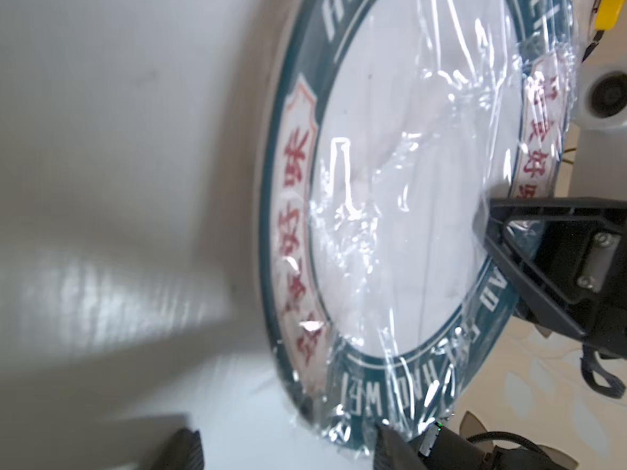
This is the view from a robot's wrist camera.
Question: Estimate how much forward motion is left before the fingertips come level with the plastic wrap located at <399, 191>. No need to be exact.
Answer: I'd say 2 inches.

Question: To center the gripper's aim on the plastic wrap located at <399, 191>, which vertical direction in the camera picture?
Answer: Direction: up.

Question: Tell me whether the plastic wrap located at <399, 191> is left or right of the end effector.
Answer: Going by the photo, right.

